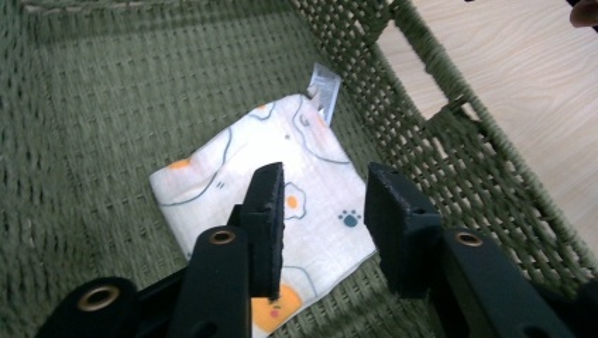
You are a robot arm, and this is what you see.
Input: Please determine whether the small grey tag located at (x=325, y=89) is closer to the camera than the cloth located at (x=319, y=203). (Y/N)
Output: N
Input: Figure out whether the point at (x=295, y=290) or the point at (x=571, y=90) is nearer the camera.
Output: The point at (x=295, y=290)
Input: Checking: how far is the point at (x=230, y=20) from my camera right now?
Output: Approx. 32.0 cm
Input: Give me the direct distance from the cloth located at (x=319, y=203) to the small grey tag located at (x=325, y=89).
Output: Approx. 12.6 cm
Input: Need to know the nearer one: the point at (x=511, y=83) or the point at (x=408, y=296).
Output: The point at (x=408, y=296)
